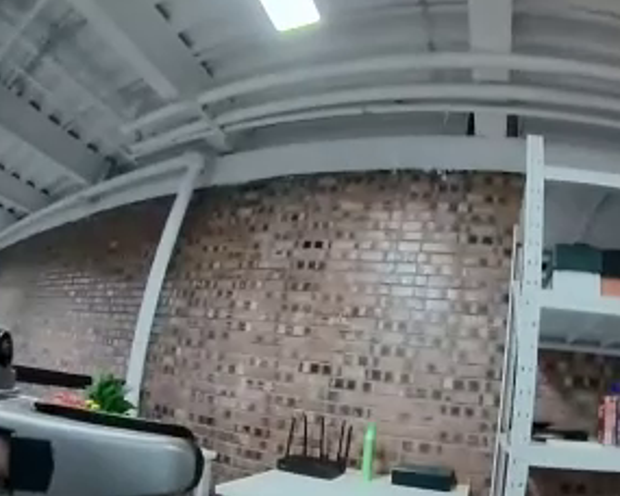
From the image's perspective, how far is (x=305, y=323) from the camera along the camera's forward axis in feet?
5.615

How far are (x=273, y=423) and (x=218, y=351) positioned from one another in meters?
0.544

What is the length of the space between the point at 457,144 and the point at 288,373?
1544mm

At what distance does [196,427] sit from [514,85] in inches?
95.04

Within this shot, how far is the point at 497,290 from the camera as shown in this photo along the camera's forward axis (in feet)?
4.331

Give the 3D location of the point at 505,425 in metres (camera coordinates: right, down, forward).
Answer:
(0.726, 0.678, 0.985)

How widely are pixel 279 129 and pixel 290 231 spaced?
2.889 feet

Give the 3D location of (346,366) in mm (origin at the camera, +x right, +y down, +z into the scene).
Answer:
(150, 548, 1502)

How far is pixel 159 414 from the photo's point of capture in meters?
1.962

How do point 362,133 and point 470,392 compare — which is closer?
point 470,392

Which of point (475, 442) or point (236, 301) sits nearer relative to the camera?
point (475, 442)

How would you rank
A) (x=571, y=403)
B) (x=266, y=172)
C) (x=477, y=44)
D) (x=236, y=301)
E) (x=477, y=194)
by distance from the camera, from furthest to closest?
1. (x=266, y=172)
2. (x=236, y=301)
3. (x=477, y=194)
4. (x=477, y=44)
5. (x=571, y=403)

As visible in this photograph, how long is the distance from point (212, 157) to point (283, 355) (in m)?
1.679

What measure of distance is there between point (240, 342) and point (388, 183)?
118.2 centimetres

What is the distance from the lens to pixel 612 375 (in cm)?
89.0

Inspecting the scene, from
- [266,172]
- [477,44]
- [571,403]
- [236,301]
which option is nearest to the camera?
[571,403]

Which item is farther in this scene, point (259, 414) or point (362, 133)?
point (362, 133)

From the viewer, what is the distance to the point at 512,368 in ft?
3.533

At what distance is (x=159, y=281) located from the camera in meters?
2.185

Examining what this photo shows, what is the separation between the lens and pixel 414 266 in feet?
5.133

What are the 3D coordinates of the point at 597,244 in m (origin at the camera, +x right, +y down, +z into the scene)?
(1.141, -0.094, 1.031)

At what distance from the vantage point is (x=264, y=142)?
2.502 meters

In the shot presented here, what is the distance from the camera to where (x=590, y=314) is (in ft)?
2.059
